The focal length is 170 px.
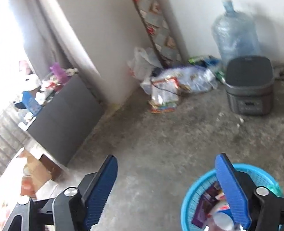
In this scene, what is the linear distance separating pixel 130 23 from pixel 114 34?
0.644ft

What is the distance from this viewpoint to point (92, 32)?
3.579 feet

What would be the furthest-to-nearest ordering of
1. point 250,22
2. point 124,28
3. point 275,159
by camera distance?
1. point 124,28
2. point 250,22
3. point 275,159

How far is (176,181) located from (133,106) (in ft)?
2.288

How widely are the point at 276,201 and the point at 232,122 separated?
0.765 meters

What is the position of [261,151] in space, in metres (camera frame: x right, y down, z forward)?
(0.471, 0.148, 0.549)

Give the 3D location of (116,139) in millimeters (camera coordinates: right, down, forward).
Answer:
(-159, 148, 1061)

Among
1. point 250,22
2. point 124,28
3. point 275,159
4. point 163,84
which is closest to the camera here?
point 275,159

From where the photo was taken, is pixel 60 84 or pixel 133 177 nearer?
pixel 133 177

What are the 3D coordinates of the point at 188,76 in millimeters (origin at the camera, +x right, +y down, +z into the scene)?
(287, -247, 1033)

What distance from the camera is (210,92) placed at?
0.958m

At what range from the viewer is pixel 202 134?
77.2 cm

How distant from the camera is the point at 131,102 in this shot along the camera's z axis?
1303mm

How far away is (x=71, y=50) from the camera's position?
1.231 meters

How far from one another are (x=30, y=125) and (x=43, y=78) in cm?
51.1

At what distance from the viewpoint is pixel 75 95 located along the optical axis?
1.181m

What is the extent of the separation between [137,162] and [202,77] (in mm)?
623

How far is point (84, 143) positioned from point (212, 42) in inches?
47.07

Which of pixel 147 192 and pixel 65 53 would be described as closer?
pixel 147 192

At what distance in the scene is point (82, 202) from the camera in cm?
7.2

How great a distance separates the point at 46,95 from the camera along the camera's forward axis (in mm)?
1092

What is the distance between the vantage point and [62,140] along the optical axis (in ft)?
3.647

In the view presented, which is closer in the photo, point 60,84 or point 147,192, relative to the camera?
point 147,192
